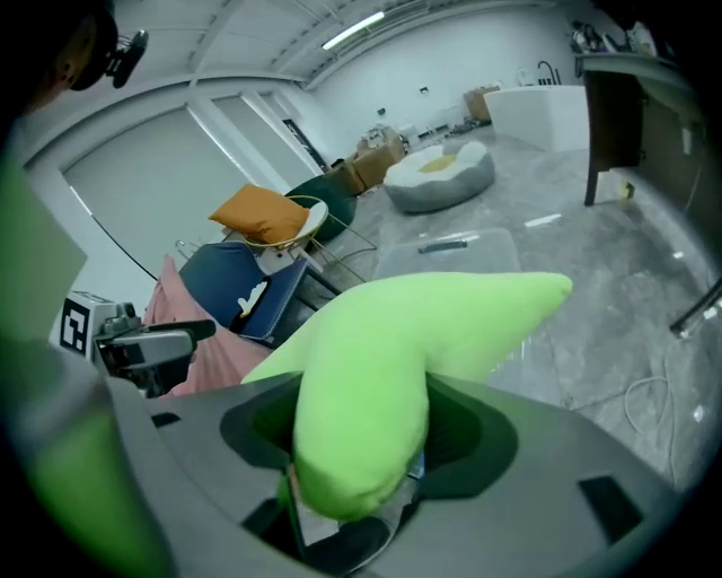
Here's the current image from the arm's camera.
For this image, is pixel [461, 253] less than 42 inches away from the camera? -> Yes
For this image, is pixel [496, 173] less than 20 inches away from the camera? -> No
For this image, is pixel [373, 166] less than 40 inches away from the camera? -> No
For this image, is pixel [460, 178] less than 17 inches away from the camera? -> No
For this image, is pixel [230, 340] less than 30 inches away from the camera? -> Yes
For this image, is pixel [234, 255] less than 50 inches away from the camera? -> Yes
